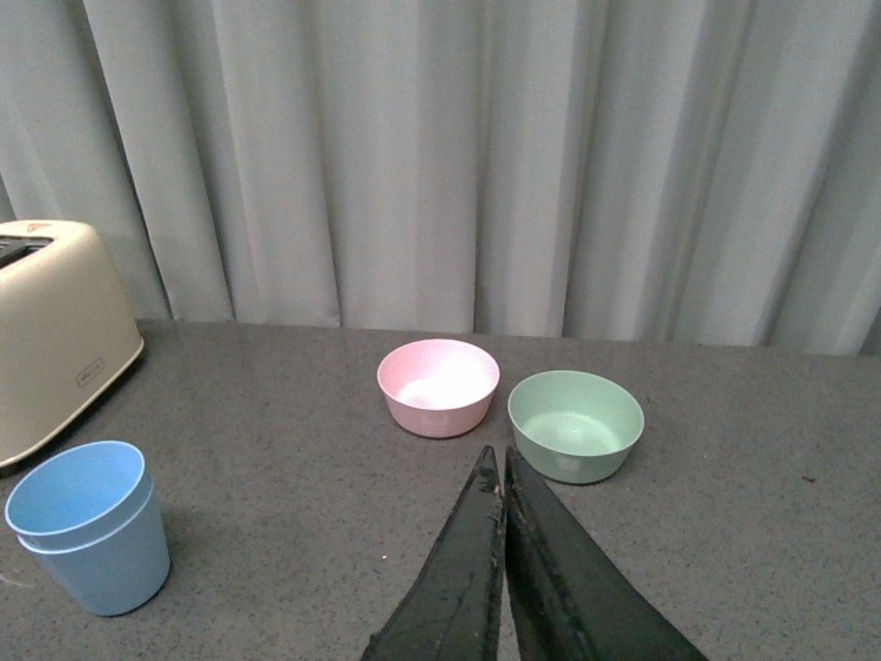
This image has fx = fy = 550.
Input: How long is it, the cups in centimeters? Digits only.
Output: 11.5
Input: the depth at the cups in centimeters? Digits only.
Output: 32.1
